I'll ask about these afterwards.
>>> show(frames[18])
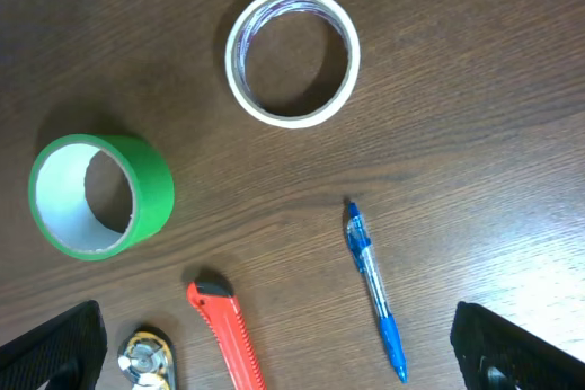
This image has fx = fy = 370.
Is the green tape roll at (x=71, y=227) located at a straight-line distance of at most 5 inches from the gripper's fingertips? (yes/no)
no
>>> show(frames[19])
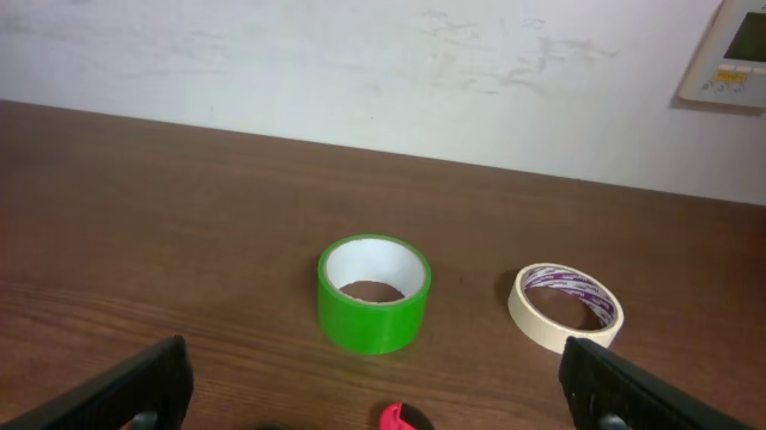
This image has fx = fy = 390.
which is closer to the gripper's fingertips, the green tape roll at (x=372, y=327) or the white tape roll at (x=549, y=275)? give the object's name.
the green tape roll
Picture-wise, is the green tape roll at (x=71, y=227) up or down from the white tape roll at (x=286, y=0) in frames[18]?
down
